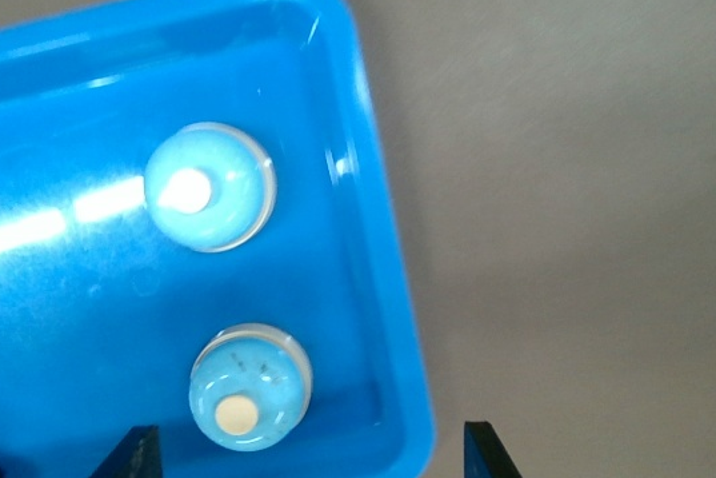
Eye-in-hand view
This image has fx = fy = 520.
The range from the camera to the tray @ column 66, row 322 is 28.6 cm.
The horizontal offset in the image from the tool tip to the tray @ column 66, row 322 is 14.4 cm left.
